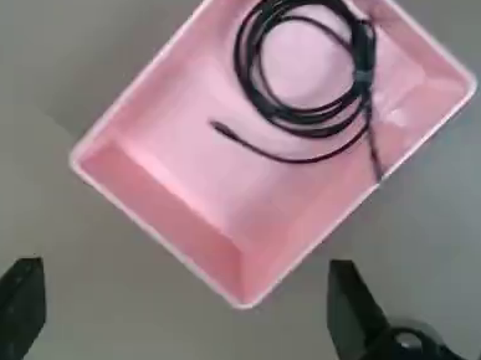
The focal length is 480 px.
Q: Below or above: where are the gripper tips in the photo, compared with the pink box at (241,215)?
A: below
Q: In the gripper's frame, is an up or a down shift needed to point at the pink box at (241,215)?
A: down
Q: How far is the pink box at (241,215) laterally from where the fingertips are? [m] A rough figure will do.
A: 0.03 m to the right
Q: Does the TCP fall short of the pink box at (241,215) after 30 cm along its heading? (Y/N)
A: Y
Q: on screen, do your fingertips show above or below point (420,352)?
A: above
